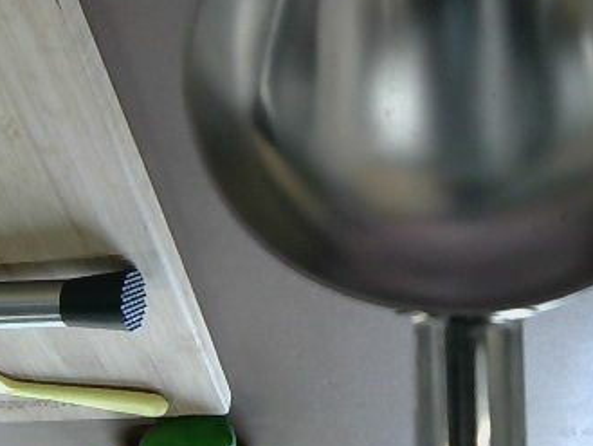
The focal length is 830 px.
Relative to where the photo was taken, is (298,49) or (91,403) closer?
(298,49)

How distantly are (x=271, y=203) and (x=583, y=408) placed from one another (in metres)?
0.495

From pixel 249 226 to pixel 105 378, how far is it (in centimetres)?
42.4

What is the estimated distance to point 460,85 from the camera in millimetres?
114

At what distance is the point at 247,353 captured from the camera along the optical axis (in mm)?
538

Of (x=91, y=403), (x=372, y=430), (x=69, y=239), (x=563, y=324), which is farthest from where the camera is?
(x=372, y=430)

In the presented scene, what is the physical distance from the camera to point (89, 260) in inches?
17.81

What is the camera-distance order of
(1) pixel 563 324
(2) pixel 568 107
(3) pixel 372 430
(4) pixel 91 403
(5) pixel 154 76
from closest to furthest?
(2) pixel 568 107, (5) pixel 154 76, (1) pixel 563 324, (4) pixel 91 403, (3) pixel 372 430

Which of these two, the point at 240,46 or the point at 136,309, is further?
the point at 136,309

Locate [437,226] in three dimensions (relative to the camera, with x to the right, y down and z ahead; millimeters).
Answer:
(20, 1, 117)

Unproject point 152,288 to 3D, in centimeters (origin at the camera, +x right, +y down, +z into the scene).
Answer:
(-7.7, 3.5, 46.6)

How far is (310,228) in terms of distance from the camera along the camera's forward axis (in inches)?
5.03

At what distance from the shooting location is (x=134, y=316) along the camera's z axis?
1.472ft

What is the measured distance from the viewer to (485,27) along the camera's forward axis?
114 millimetres

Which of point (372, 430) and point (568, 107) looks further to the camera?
point (372, 430)

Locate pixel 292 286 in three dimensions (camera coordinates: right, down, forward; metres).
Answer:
(-0.002, 0.036, 0.483)

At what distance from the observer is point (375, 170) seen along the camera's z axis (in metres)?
0.119

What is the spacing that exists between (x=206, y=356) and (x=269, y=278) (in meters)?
0.075

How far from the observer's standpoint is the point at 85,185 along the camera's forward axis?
40.9 centimetres

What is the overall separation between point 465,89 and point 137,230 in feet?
1.094

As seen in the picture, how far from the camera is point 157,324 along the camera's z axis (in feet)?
1.613

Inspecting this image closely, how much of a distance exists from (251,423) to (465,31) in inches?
20.57
